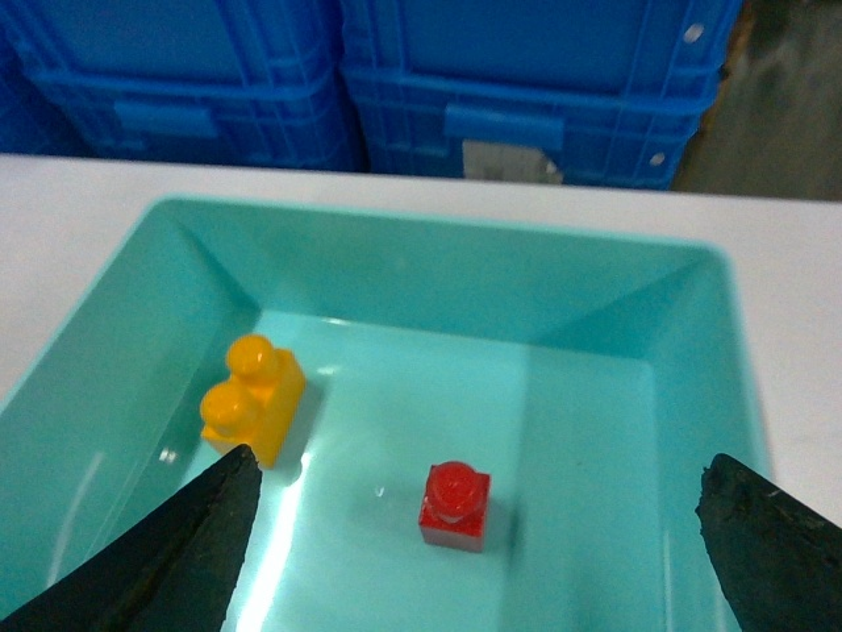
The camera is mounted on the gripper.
The red block measures 0.031 m across.
Depth comparison of the red block and the blue box @ (659, 49): the farther is the blue box.
In the real scene, the red block @ (454, 506) and the blue box @ (659, 49) are separated by 0.361 m, point to point.
